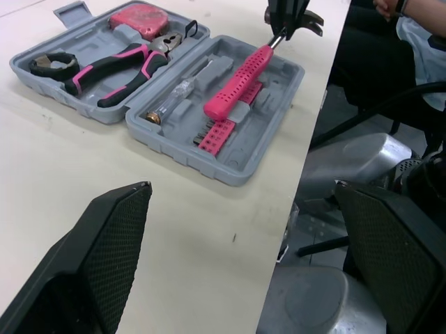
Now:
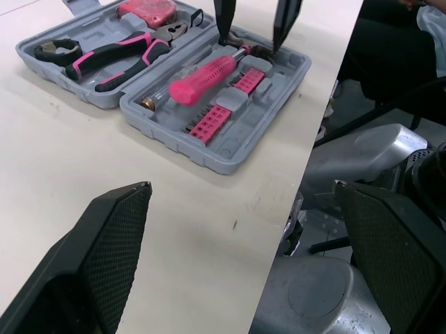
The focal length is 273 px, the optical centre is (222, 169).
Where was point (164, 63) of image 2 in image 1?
[164, 76]
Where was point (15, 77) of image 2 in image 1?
[9, 93]
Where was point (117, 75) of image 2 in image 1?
[119, 89]
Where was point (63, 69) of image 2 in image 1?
[62, 84]
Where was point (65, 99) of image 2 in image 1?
[64, 114]
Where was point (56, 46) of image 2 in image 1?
[50, 60]
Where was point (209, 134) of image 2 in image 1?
[217, 147]
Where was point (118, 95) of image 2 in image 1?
[123, 110]
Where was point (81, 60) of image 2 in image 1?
[80, 74]
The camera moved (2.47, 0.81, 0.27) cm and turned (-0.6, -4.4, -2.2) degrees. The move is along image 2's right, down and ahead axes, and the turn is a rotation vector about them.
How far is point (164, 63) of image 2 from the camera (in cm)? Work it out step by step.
In image 1: (164, 76)
Lens distortion: small
Corrected for the turn = (164, 76) rotated by (0.6, 4.4, 2.2) degrees = (189, 72)
Parallax in x = 189 − 164 = 25 px
Pixels from centre = 189 − 222 = -33 px
Depth = (focal length × move right − pixels from centre × move ahead) ÷ parallax = (273 × 2.47 − (-33) × 0.27) ÷ 25 = (674.31 − (-8.91)) ÷ 25 = 683.22 ÷ 25 = 27.3 cm
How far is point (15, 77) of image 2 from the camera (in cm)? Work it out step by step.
In image 1: (9, 93)
Lens distortion: small
Corrected for the turn = (9, 93) rotated by (0.6, 4.4, 2.2) degrees = (43, 87)
Parallax in x = 43 − 15 = 28 px
Pixels from centre = 43 − 222 = -179 px
Depth = (focal length × move right − pixels from centre × move ahead) ÷ parallax = (273 × 2.47 − (-179) × 0.27) ÷ 28 = (674.31 − (-48.33)) ÷ 28 = 722.64 ÷ 28 = 25.8 cm
